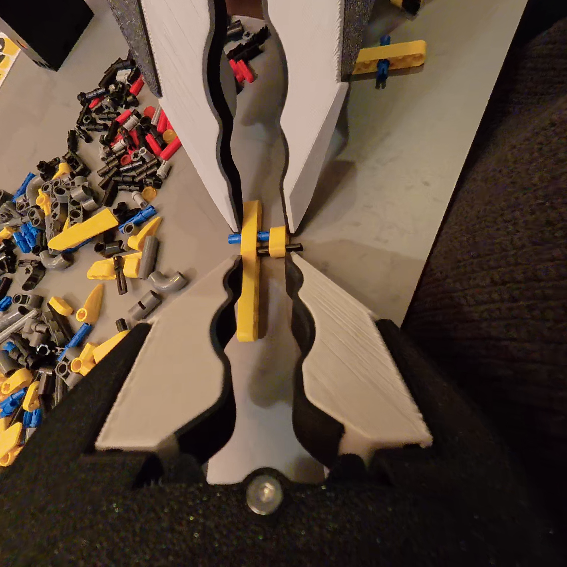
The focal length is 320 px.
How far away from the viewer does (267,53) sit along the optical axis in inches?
7.70

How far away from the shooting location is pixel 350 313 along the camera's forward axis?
9.9 cm

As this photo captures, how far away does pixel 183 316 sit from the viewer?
0.10 meters

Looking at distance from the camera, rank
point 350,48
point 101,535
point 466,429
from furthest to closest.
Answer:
point 350,48 > point 466,429 > point 101,535

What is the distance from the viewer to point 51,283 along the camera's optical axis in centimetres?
18.9

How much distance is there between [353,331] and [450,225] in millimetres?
81

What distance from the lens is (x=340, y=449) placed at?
68 mm

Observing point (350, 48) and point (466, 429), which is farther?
point (350, 48)

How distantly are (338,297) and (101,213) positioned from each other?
0.499 feet

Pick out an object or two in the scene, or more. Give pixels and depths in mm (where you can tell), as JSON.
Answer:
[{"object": "long yellow beam", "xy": [249, 300]}, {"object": "grey table", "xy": [382, 175], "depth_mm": 158}, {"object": "blue pin", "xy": [233, 237], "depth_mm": 162}, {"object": "short yellow connector", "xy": [277, 241], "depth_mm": 153}]

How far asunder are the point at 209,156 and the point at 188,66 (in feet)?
0.10

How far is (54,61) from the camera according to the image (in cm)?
23.9

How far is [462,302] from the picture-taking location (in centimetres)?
11.7

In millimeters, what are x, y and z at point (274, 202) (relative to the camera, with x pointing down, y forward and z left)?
(-42, 168, 5)

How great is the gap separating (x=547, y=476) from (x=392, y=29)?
0.680 ft

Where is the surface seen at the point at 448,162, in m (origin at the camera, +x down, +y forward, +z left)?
(-0.055, 0.152, -0.075)

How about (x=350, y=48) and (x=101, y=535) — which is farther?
(x=350, y=48)

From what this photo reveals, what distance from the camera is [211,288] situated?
10.8 centimetres
